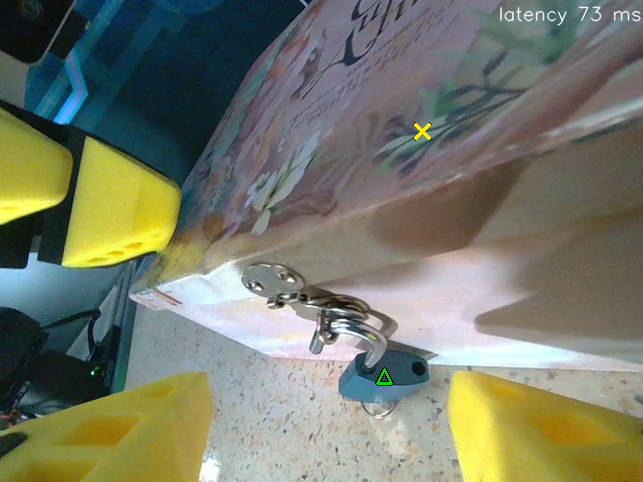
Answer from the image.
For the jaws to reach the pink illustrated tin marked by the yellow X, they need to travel 2 cm right, 6 cm up and 0 cm back.
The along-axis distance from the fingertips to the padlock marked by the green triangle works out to 3 cm.
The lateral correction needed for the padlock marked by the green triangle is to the right.
